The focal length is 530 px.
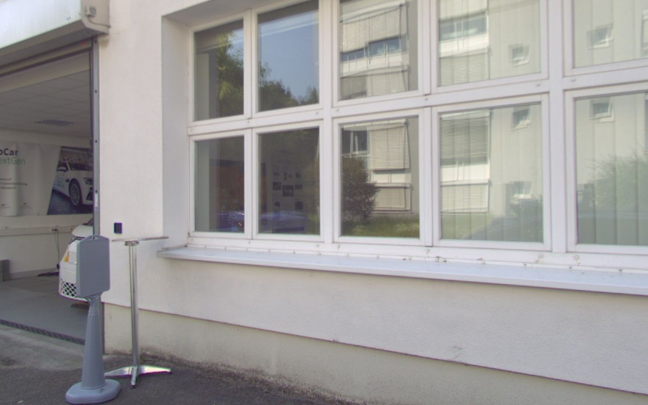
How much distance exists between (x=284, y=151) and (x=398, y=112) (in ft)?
13.4

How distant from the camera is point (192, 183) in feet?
16.3

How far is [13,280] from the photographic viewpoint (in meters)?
10.5

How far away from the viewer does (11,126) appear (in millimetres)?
9968

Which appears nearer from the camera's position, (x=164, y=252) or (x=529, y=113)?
(x=529, y=113)

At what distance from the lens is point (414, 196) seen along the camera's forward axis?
383 cm

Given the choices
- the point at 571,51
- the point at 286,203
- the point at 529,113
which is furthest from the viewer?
the point at 286,203

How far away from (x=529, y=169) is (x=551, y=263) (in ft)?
2.22

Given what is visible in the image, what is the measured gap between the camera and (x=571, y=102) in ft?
10.8

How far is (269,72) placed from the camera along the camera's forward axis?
635cm

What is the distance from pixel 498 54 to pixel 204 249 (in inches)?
114

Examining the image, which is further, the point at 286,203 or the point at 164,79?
the point at 286,203

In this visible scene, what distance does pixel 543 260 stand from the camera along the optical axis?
3.38 metres

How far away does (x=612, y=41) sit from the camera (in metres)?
3.46

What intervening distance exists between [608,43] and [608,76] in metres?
0.41

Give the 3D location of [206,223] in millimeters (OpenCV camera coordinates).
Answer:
(-1181, 203, 5277)

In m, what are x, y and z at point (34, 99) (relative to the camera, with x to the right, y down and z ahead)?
(-4.23, -1.46, 7.42)

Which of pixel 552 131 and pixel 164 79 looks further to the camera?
pixel 164 79

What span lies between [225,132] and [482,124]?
7.11 ft

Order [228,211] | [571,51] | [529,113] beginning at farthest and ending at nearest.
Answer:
[228,211] > [529,113] > [571,51]

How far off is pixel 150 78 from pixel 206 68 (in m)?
0.71

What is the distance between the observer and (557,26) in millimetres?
3324

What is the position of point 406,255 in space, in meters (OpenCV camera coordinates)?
(0.57, 0.36, 3.83)
